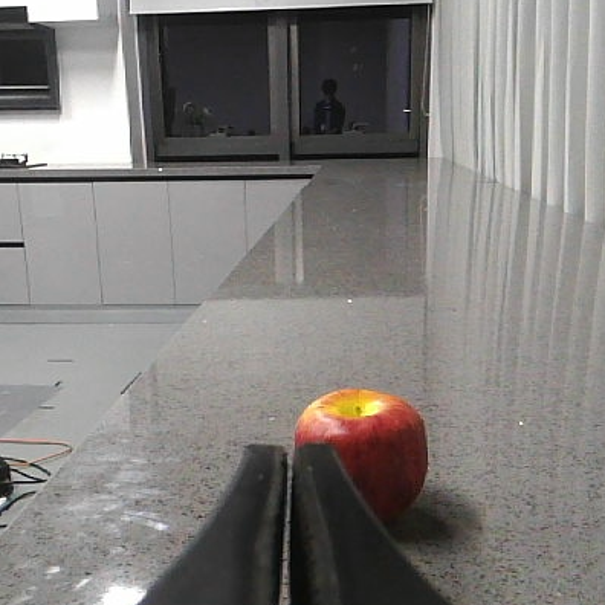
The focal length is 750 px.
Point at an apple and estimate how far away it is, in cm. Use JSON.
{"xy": [375, 430], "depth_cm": 37.2}
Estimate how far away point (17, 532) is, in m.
0.40
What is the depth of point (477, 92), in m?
2.69
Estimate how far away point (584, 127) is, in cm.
158.5
